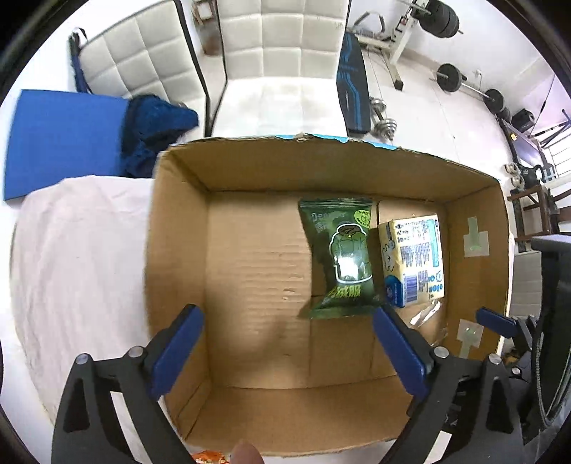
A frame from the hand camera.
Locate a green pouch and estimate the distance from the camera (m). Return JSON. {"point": [339, 257], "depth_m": 0.204}
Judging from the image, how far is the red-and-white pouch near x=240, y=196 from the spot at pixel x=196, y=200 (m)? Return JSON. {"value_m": null}
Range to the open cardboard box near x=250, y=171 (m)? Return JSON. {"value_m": 0.193}
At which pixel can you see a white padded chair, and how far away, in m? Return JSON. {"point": [282, 64], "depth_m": 0.558}
